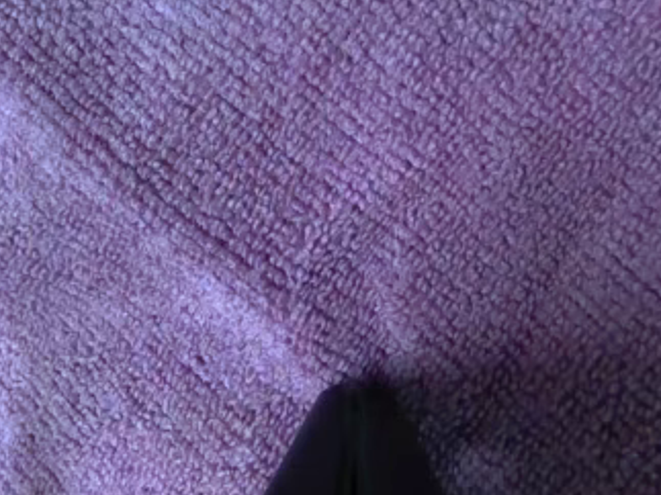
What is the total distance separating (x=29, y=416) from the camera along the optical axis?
107 millimetres

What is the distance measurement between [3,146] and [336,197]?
54mm

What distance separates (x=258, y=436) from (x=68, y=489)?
0.105ft

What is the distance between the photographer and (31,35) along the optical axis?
10.5 centimetres

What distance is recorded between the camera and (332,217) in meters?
0.095

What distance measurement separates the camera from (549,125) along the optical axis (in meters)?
0.089

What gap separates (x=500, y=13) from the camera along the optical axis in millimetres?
90

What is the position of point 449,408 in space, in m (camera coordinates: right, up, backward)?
(0.017, -0.022, -0.093)

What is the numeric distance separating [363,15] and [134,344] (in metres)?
0.060

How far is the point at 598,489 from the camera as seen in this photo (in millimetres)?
90

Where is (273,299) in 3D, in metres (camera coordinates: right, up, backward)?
(-0.008, -0.007, -0.096)

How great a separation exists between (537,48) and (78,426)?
88 millimetres

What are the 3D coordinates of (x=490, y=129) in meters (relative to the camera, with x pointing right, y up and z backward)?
(0.022, 0.016, -0.091)

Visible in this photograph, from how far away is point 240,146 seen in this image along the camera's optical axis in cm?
9.8

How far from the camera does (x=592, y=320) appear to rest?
3.51 inches

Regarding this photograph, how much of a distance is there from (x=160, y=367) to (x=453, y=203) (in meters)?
0.050

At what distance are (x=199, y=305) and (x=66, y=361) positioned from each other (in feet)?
0.079

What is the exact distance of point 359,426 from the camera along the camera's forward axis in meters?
0.081
